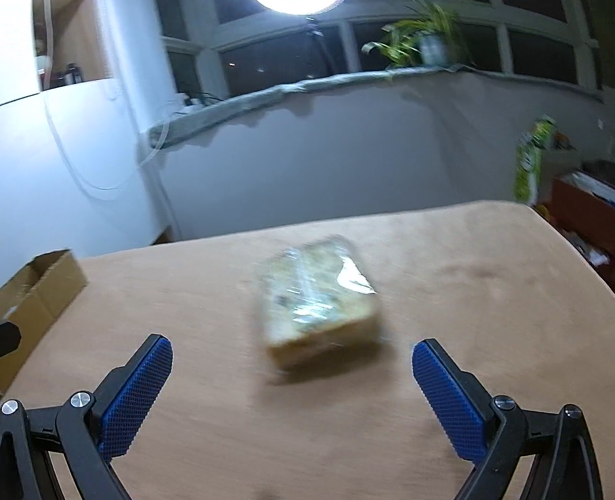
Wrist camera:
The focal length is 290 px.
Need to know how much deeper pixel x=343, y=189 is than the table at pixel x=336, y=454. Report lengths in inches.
Close to 25.3 in.
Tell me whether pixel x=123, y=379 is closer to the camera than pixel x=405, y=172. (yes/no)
yes
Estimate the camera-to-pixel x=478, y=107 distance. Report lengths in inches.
Looks like 24.4 in.
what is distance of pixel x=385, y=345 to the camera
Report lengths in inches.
I'd say 7.8 in.
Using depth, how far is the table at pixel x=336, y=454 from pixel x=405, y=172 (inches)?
Approximately 28.7 in.
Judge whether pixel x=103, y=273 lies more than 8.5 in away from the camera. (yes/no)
yes
